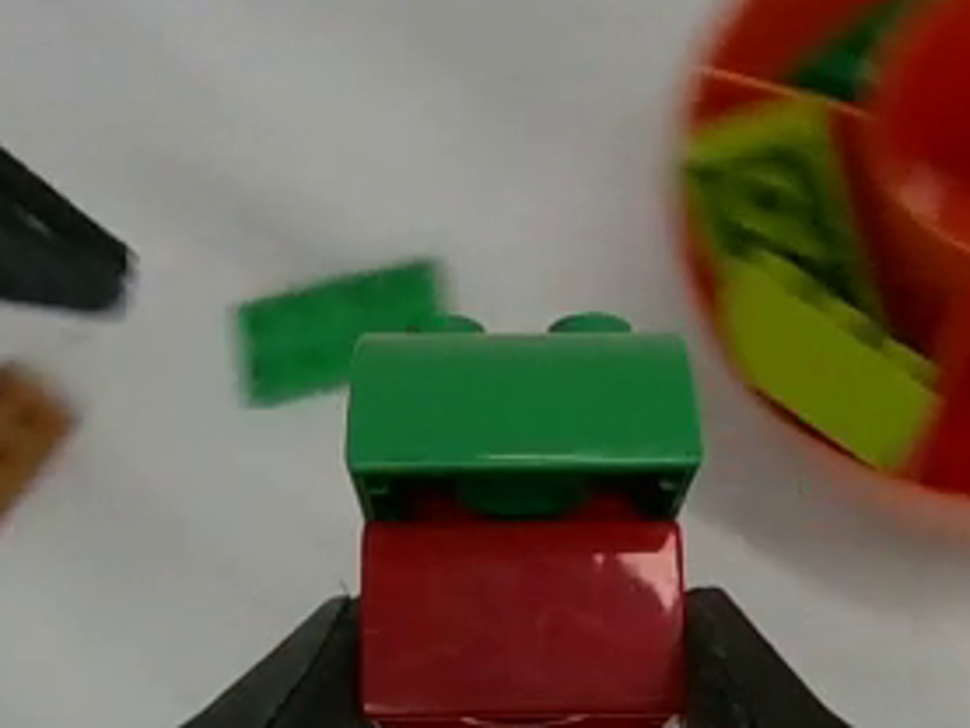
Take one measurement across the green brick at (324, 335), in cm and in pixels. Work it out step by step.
Actual size ≈ 6.2 cm
Opposite edges: (243, 358), (439, 305)
Size in the image = √((439 − 243)² + (358 − 305)²) = 203 px
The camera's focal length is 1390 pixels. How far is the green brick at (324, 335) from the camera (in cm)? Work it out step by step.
Distance = focal length × actual size / size in the image = 1390 × 6.2 / 203 = 42.5 cm
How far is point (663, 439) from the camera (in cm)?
12.6
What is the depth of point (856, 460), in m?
0.285
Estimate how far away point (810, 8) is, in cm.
32.7
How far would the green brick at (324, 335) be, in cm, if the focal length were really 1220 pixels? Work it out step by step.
Distance = focal length × actual size / size in the image = 1220 × 6.2 / 203 = 37.3 cm
